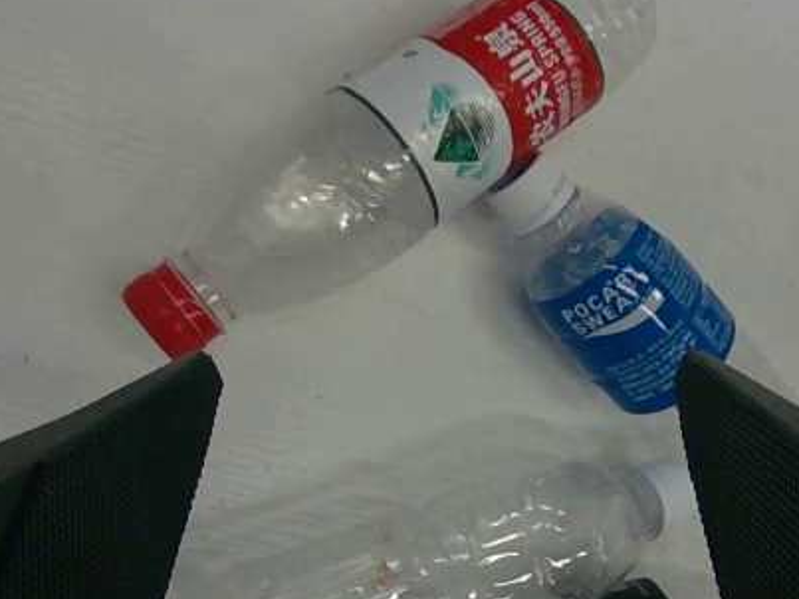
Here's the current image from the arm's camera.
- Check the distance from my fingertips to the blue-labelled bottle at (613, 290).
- 163mm.
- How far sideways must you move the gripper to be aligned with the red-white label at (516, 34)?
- Right 23mm.
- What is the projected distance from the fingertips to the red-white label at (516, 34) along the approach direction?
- 169mm.
